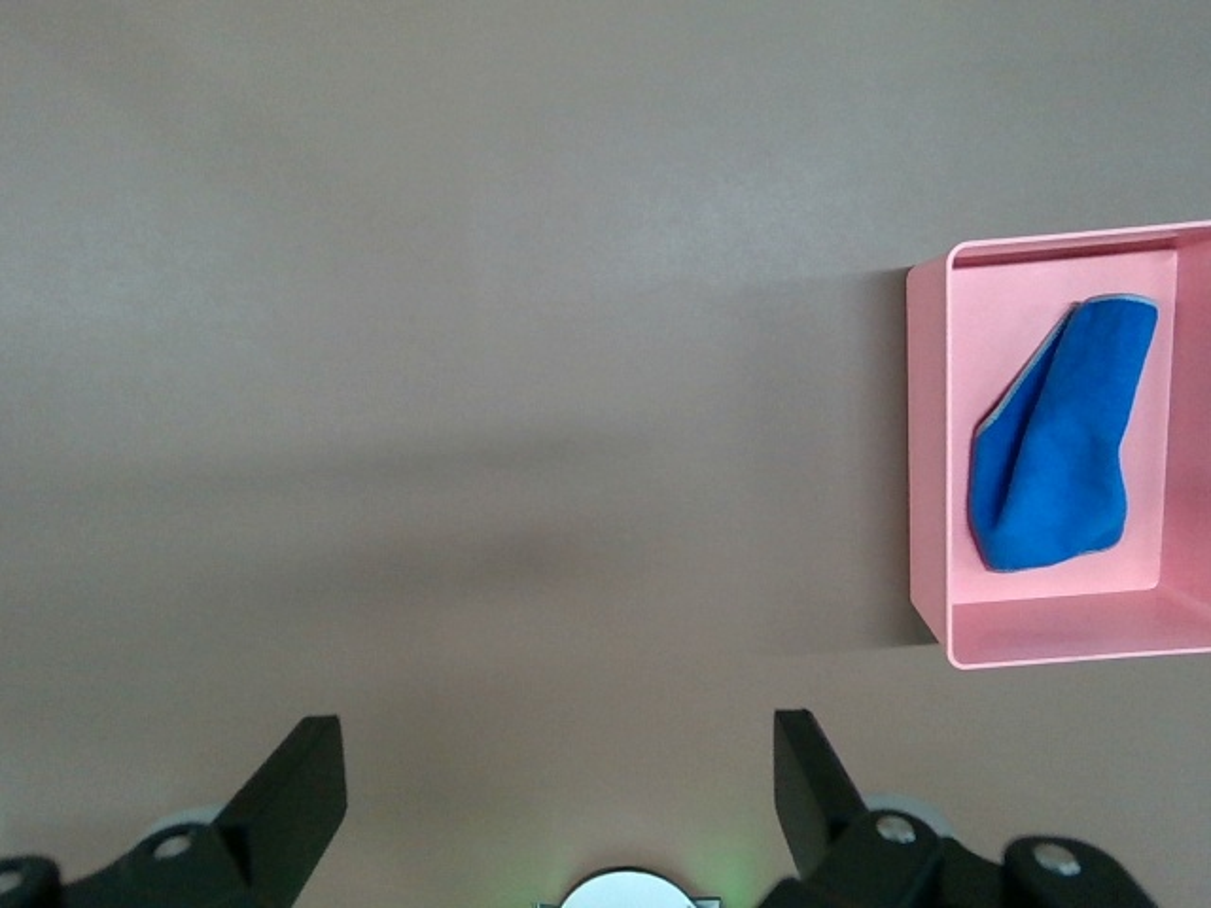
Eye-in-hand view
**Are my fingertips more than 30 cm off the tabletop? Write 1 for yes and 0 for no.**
1

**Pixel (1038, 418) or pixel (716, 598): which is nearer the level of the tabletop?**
pixel (716, 598)

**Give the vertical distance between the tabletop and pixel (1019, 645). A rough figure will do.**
7 cm

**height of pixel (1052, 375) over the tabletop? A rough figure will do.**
3 cm

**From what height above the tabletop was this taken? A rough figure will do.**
63 cm

